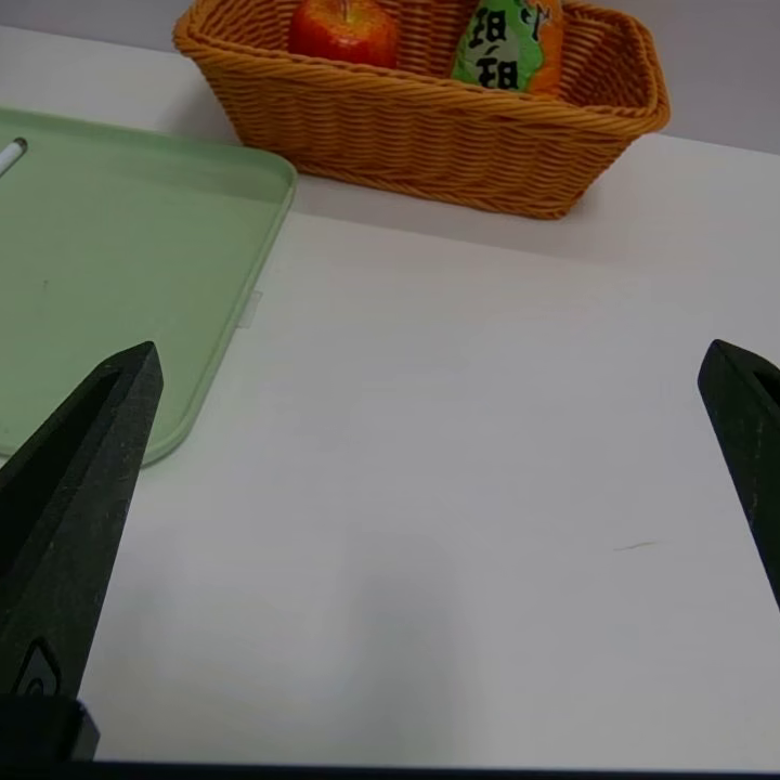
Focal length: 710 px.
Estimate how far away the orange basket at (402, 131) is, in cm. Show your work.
True span ≈ 26.2 cm
Opposite edges: (223, 106), (669, 111)
Span in pixels = √((669 − 223)² + (111 − 106)²) = 446 px
Depth = focal length × true span / span in pixels = 710 × 26.2 / 446 = 41.7 cm
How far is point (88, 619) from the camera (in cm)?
9.4
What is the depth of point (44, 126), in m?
0.471
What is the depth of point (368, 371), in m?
0.350
